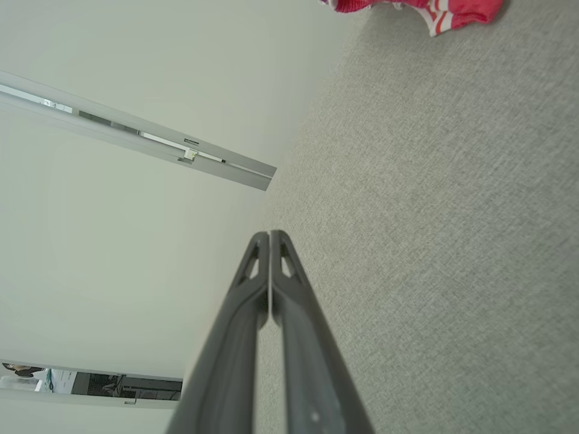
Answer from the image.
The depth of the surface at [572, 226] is 124 mm.
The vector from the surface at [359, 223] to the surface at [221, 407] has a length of 191 mm.
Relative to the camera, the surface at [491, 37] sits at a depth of 175 mm.
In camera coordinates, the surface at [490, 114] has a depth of 164 mm.
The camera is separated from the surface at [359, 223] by 230 mm.
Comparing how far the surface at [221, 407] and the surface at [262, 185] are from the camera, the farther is the surface at [262, 185].
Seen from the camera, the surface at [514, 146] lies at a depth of 150 mm.
